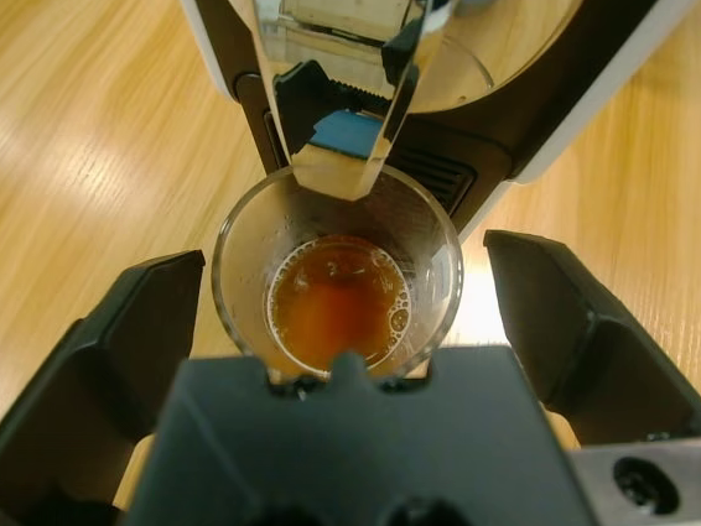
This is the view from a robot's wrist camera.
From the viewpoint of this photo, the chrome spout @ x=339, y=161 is 7 cm away.
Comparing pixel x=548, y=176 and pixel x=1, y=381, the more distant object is pixel x=548, y=176.
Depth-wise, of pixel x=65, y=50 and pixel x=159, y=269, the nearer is pixel x=159, y=269.
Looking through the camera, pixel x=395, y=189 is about 11 cm away.
